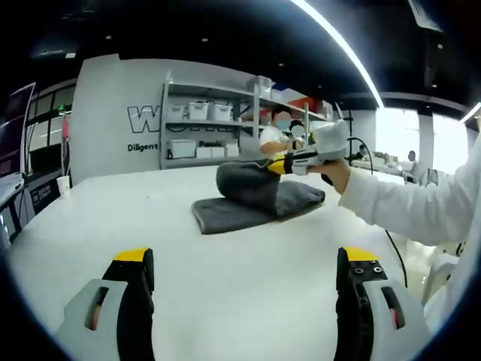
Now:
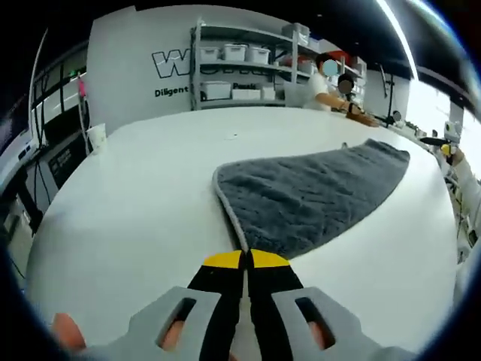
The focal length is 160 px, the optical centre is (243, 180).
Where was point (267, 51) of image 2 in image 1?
[229, 108]
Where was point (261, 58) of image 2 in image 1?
[223, 115]
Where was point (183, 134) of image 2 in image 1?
[118, 194]
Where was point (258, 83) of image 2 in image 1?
[223, 140]
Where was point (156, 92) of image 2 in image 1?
[129, 146]
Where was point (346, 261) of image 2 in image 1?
hidden
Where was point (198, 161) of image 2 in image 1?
[108, 216]
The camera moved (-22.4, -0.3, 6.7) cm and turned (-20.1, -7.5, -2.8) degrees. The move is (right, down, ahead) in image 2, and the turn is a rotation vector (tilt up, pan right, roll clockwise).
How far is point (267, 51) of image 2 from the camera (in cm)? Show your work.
In image 1: (229, 108)
Lens distortion: too large to triangulate
Depth by eye ≈ 170.9 cm
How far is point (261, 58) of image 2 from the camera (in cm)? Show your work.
In image 1: (223, 115)
Lens distortion: too large to triangulate
Depth by eye ≈ 175.6 cm
